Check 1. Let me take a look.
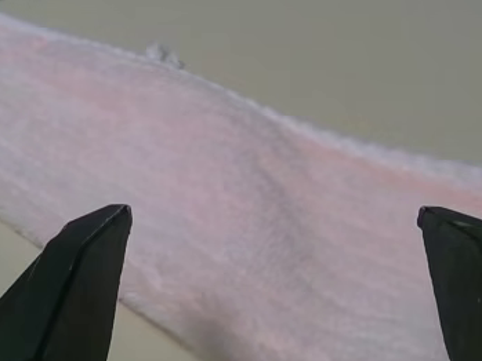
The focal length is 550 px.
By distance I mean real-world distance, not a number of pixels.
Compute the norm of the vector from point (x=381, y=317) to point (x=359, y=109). 122 mm
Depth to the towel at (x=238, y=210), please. 200 mm
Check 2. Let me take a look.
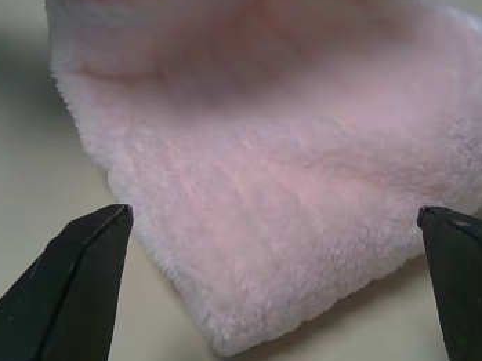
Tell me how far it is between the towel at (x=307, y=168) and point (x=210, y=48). 67 mm
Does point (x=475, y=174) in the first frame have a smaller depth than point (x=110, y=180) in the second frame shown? Nope
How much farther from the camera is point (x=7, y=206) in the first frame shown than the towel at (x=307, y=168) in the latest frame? 49 mm
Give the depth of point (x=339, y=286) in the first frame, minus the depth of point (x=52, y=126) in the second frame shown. -39 mm
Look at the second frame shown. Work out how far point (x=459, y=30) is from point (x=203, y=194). 99 mm
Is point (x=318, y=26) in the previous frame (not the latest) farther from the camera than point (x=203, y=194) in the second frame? Yep
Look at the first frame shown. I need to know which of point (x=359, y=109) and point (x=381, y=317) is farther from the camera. Point (x=359, y=109)
